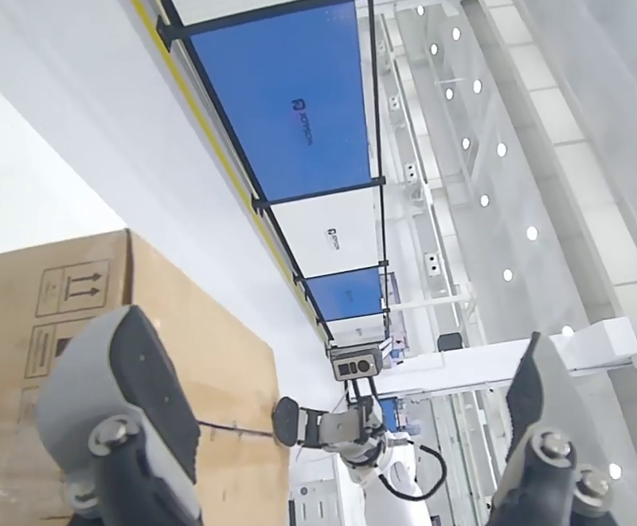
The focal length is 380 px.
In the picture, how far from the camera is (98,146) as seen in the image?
1.523 m

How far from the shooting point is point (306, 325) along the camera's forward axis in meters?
5.043

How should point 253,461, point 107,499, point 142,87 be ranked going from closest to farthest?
point 107,499, point 253,461, point 142,87

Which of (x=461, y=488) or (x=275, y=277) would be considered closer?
(x=275, y=277)

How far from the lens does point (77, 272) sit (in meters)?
0.247

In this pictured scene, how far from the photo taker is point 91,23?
162.1 cm

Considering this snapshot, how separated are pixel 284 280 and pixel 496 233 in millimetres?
6024

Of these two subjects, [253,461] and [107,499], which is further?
[253,461]

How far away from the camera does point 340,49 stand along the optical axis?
2418 millimetres

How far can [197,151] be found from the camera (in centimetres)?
246.7

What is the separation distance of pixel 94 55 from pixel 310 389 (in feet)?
12.712

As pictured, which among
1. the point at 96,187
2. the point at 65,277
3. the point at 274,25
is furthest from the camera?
the point at 274,25

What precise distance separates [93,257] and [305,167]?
302.1cm

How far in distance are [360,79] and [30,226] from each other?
2.538 meters

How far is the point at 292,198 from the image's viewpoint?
3.487 metres

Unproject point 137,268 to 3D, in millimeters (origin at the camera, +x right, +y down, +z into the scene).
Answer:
(-117, 3, 253)

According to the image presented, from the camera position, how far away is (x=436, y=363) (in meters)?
6.370

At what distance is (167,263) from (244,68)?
2.493m

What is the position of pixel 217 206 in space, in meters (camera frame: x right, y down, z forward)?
(-0.663, -0.374, 2.629)

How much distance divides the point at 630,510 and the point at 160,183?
802.9 cm

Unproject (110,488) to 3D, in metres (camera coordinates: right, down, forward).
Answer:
(-0.039, 0.041, 0.066)

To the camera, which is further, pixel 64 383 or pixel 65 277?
pixel 65 277

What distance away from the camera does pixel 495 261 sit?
815.8 centimetres
